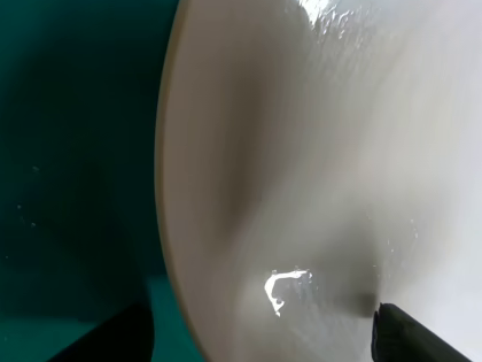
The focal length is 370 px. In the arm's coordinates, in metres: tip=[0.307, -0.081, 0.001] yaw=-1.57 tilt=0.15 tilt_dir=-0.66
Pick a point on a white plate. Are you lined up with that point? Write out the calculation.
White plate: at (393, 133)
Where the gripper would land: (259, 315)
Gap right in the picture ≈ 0.033 m
Gap up in the picture ≈ 0.046 m
Picture right, in the arm's axes = (cos(yaw), sin(yaw)) = (cos(-1.57), sin(-1.57)) = (0.001, -1.000)
Picture up, in the arm's axes = (-sin(yaw), cos(yaw)) = (1.000, 0.001)
Move = gap right * picture right + gap up * picture up = 0.033 * (0.001, -1.000) + 0.046 * (1.000, 0.001) = (0.046, -0.033) m
New position = tip + move = (0.307, -0.081) + (0.046, -0.033) = (0.353, -0.114) m
Distance to move = sqrt(0.046^2 + (-0.033)^2) = 0.057 m
Lined up (within 0.02 m)? 0.057 >= 0.02, so no
